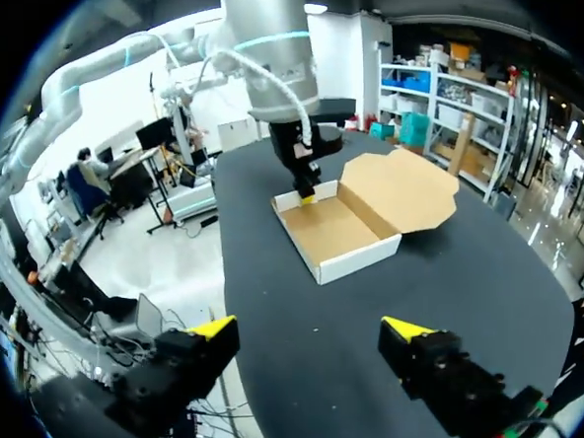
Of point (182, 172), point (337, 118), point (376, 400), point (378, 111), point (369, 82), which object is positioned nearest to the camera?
point (376, 400)

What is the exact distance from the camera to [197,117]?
8.500 ft

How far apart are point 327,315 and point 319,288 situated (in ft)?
0.14

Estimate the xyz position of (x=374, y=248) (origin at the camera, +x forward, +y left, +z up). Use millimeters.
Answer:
(278, -118, -40)

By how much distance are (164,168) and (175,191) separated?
3.143 feet

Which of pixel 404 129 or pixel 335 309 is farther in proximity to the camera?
pixel 404 129

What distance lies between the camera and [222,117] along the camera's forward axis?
2732 millimetres

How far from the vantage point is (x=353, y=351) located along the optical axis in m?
0.20

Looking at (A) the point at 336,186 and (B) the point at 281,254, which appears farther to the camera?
(A) the point at 336,186

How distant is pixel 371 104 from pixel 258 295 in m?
3.95

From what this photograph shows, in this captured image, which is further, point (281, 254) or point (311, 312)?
point (281, 254)

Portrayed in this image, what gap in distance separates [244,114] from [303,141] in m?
3.01

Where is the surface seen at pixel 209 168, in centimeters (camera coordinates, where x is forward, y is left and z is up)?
(191.3, 82.2, 52.0)

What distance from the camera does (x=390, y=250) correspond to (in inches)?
11.69

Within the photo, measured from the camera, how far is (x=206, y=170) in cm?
188.2

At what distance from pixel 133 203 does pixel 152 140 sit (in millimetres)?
1220

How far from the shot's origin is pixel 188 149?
1760 mm

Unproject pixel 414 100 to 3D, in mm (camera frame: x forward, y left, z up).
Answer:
(2412, -1837, 1927)

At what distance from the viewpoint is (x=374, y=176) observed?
0.41 metres

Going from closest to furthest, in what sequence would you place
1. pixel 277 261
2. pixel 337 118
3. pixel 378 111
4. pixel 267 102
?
pixel 267 102 → pixel 277 261 → pixel 337 118 → pixel 378 111

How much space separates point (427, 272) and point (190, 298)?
1.26 metres

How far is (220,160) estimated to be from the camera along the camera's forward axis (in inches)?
30.15

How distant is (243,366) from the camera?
19.4 cm
